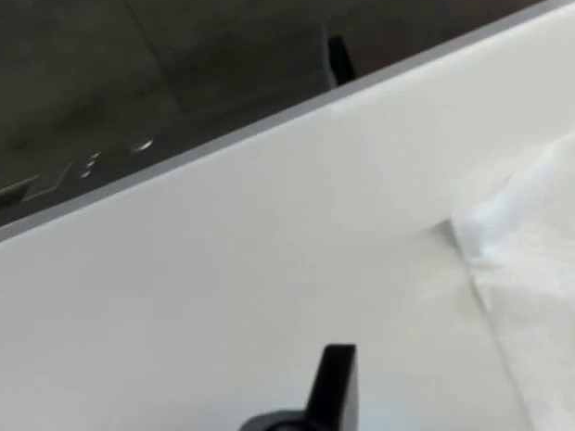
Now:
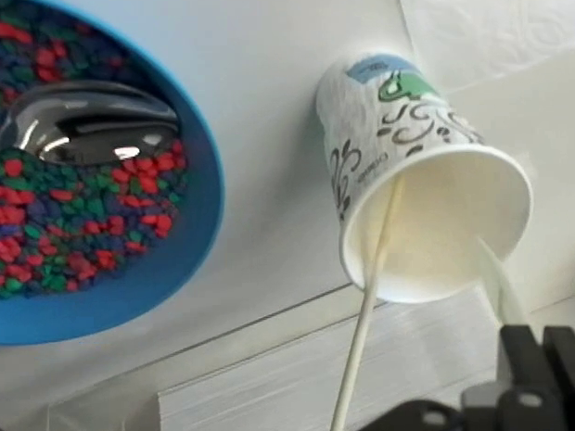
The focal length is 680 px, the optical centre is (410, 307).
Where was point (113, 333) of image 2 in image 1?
out of view
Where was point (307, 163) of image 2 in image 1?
out of view
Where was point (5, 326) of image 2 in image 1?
out of view
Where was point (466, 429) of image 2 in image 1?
on the gripper
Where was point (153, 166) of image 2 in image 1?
out of view
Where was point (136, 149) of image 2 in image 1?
out of view
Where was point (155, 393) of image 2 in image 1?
out of view
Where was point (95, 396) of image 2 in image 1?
out of view
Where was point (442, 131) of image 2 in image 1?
out of view
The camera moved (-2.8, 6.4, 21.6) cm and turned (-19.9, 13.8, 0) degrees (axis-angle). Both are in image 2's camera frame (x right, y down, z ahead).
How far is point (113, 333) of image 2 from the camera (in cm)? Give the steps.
Same point in image 1: out of view, so can't triangulate
Depth: about 43.1 cm
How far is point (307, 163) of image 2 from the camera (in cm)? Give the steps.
Same point in image 1: out of view, so can't triangulate
Depth: about 38.3 cm
